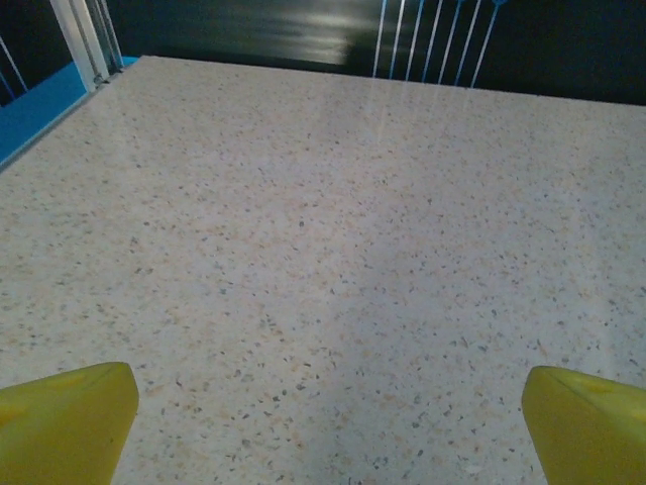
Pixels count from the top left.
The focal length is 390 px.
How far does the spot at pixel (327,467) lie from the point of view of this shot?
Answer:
Around 0.158 meters
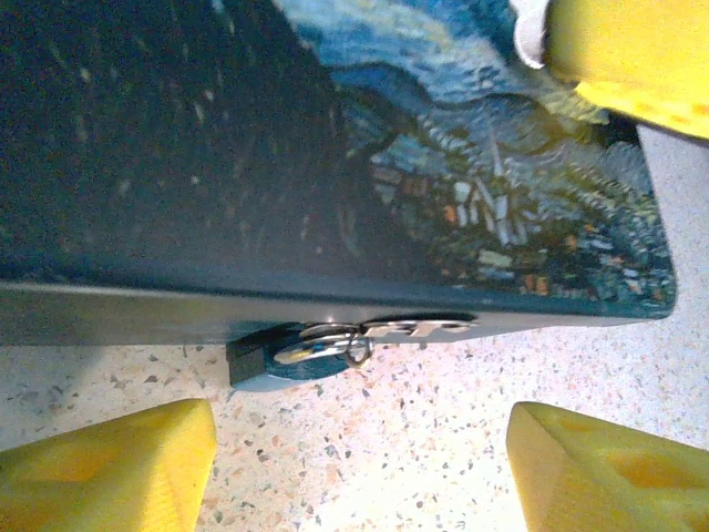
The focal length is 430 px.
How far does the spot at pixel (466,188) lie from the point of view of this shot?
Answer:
Around 0.071 meters
